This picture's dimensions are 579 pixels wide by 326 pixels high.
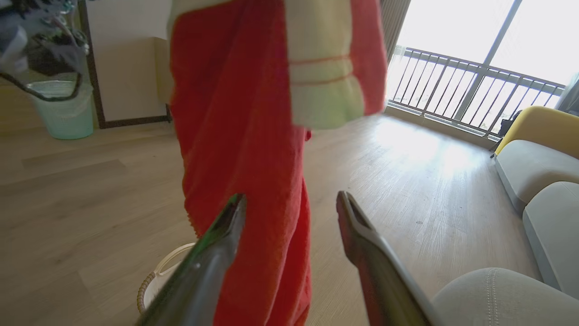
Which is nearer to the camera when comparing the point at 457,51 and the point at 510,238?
the point at 510,238

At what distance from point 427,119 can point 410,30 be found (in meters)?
1.203

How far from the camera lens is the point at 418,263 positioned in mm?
812

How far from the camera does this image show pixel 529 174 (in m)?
1.260

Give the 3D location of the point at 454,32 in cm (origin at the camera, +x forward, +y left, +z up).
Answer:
(267.2, -202.7, 158.8)

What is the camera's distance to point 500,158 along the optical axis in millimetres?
1850

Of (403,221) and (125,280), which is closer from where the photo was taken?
(125,280)

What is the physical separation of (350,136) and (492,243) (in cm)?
117.1

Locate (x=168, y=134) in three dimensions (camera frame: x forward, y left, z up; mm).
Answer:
(1314, 704, 163)

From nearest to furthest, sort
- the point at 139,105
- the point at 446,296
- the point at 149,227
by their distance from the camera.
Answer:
1. the point at 446,296
2. the point at 149,227
3. the point at 139,105

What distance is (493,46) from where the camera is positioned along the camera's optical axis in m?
2.480

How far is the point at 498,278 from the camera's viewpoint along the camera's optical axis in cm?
37.9

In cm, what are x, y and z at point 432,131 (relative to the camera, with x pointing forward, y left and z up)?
(274.3, -177.1, 37.5)

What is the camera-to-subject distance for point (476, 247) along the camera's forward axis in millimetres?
946

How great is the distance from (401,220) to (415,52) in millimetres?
2869

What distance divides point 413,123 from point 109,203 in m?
3.206

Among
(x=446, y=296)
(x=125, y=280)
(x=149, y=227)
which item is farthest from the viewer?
(x=149, y=227)

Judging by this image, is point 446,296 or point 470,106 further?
point 470,106

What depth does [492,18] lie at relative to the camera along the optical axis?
7.952 ft

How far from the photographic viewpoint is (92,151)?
1031 millimetres

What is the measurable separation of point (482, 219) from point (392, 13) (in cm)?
276.0

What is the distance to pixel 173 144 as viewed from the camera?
1213 millimetres

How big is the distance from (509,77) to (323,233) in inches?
122.81
